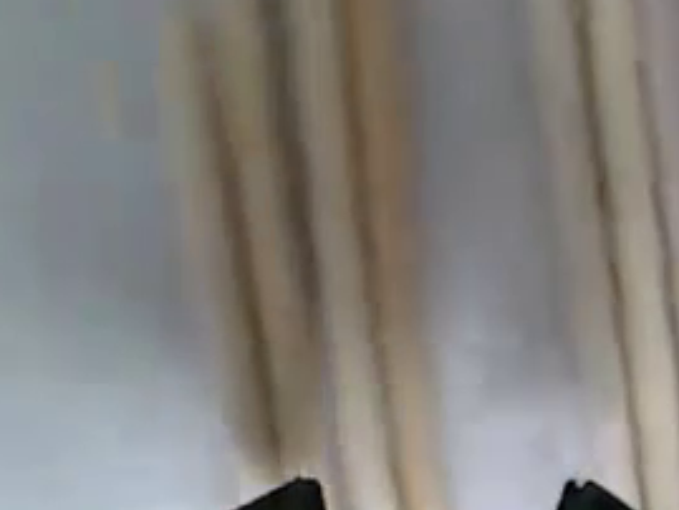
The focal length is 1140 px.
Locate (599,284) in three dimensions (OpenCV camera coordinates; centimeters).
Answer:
(3.9, 0.4, 17.0)

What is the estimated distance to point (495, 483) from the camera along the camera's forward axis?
173 mm

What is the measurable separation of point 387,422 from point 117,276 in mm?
45

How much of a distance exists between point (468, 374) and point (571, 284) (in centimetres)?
2.0

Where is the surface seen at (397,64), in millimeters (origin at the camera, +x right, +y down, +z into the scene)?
(8, -27, 162)

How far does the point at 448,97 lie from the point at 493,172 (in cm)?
1.3

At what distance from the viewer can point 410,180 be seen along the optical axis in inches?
6.48

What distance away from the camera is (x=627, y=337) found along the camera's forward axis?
17.2cm

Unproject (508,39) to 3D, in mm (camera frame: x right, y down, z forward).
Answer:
(24, -30, 164)

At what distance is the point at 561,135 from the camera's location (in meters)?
0.17

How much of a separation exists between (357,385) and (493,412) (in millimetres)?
22

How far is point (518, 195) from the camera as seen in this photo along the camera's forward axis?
0.549 feet

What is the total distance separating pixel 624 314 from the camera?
171 mm

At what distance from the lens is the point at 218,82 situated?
158 mm

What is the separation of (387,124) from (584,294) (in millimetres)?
39

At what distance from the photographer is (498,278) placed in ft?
0.55

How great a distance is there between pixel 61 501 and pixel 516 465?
6.8 centimetres

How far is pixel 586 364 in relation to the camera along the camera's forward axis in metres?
0.17
